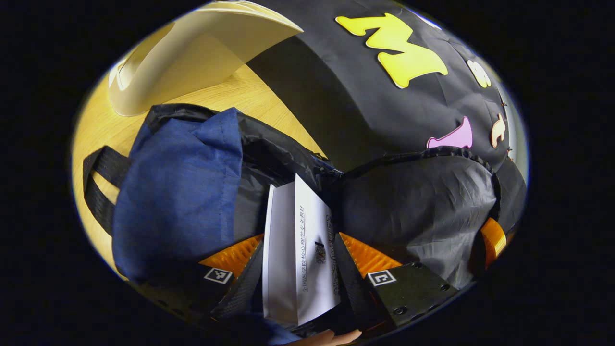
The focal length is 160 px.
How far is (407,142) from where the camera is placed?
404 millimetres

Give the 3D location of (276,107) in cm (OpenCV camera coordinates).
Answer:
(-7.9, -19.9, 35.7)

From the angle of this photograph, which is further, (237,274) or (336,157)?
(336,157)

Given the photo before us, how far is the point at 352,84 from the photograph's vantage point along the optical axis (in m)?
0.33

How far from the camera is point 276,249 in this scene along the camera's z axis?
4.06 inches

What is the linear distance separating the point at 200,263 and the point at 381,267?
0.12 meters

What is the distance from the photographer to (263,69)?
0.32 metres

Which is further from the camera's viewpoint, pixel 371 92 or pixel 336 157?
pixel 336 157

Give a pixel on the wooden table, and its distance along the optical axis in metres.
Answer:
(250, 101), 0.270 metres

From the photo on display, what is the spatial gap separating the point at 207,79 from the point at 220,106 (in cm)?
6.2

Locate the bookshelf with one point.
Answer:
[192, 57]

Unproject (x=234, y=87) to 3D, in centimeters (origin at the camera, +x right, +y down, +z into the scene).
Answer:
(-14.4, -19.9, 23.2)

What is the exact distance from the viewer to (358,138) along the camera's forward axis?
0.44m

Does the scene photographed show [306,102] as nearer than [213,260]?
No

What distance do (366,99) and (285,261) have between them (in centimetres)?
45.1

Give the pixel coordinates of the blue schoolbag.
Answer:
(177, 192)

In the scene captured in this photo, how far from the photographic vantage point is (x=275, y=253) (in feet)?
0.33

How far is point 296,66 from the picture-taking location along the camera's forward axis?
30.8 cm

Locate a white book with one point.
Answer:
(297, 240)

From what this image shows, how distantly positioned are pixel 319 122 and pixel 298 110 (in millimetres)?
75

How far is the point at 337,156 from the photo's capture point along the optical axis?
0.51 meters
